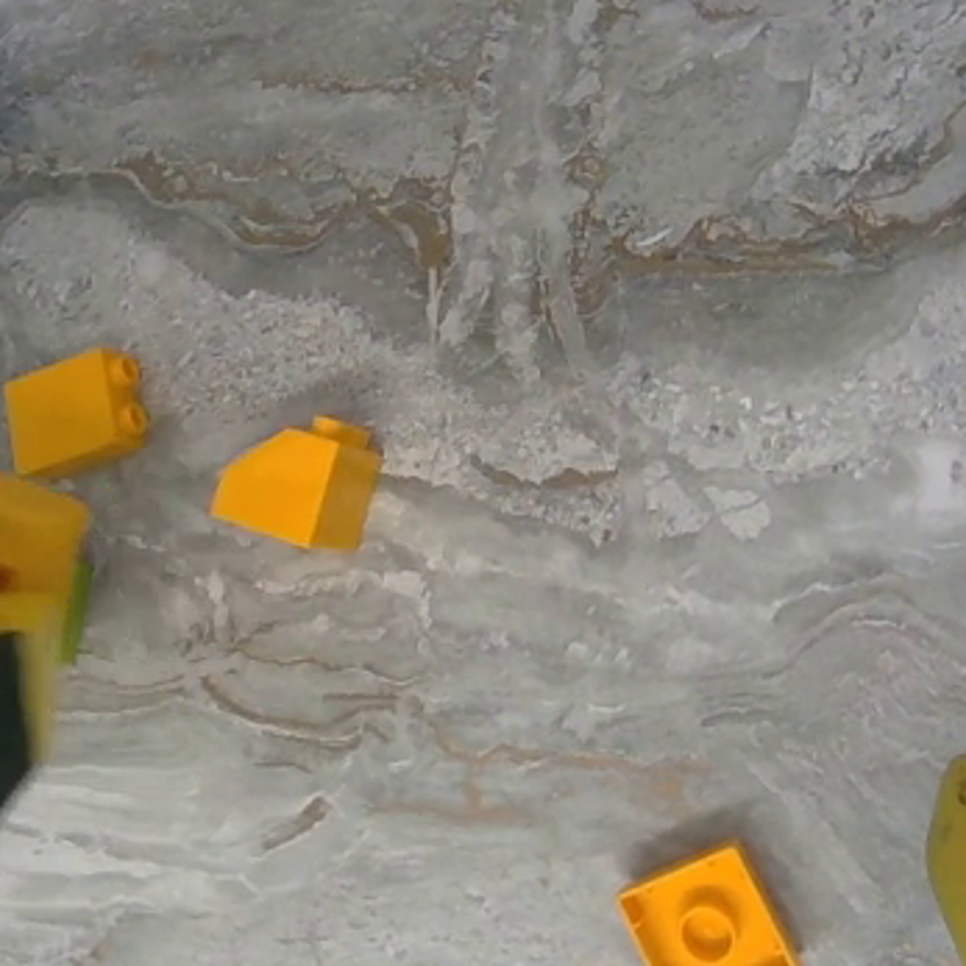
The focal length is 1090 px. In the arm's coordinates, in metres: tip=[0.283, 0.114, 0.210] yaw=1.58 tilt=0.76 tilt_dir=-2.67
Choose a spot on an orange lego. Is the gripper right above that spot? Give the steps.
Orange lego: at (708, 933)
Where the gripper would land: (709, 703)
Gap right in the picture ≈ -0.003 m
Gap up in the picture ≈ -0.052 m
Picture right, in the arm's axes = (cos(yaw), sin(yaw)) = (cos(1.58), sin(1.58)) = (-0.009, 1.000)
Picture up, in the arm's axes = (-sin(yaw), cos(yaw)) = (-1.000, -0.009)
Move = gap right * picture right + gap up * picture up = -0.003 * (-0.009, 1.000) + (-0.052) * (-1.000, -0.009) = (0.052, -0.003) m
New position = tip + move = (0.283, 0.114) + (0.052, -0.003) = (0.335, 0.111) m
Length of the move = sqrt(0.052^2 + (-0.003)^2) = 0.052 m
Lined up (within 0.02 m)? 0.052 >= 0.02, so no
